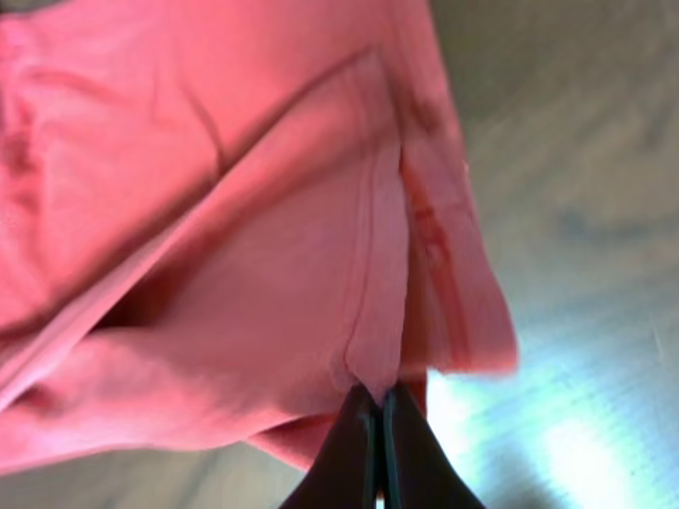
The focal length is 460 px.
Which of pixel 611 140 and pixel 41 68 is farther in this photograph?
pixel 41 68

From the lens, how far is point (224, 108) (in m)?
0.25

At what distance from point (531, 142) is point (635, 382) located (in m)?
0.14

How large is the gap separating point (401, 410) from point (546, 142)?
0.604ft

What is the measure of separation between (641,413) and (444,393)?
10.2cm

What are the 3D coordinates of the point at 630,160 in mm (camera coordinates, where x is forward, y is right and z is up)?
(208, 140, 45)

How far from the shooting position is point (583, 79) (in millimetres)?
208

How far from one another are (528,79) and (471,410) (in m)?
0.17

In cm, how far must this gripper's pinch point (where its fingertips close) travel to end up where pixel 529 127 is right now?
17.7

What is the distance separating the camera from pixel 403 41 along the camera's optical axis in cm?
22.5

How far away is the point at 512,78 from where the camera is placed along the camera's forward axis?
8.46 inches

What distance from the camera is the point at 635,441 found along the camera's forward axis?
228 millimetres

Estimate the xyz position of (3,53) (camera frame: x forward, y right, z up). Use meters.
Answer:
(0.266, -0.184, 0.111)

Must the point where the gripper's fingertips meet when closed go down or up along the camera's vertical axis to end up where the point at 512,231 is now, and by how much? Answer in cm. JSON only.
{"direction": "up", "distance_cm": 4.6}

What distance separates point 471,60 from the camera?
0.715 ft

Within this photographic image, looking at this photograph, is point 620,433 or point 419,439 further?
point 620,433

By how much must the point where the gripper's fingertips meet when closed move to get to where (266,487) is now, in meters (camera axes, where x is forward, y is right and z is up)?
(0.186, -0.051, -0.106)

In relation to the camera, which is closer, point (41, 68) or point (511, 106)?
point (511, 106)

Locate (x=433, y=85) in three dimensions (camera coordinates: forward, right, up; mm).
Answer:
(224, 47, 84)

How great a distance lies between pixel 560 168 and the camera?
216mm

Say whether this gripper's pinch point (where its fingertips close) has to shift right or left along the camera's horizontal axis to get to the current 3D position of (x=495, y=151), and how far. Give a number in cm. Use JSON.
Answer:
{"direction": "right", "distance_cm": 7.0}

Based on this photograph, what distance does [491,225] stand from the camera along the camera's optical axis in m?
0.23

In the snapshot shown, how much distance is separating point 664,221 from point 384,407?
20.0 cm

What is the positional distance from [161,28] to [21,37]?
8.1 centimetres

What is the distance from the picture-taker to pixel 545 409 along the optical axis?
236 millimetres

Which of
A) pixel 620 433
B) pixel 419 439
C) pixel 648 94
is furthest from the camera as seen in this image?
pixel 620 433

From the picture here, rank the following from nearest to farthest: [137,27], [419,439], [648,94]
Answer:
[419,439] < [648,94] < [137,27]
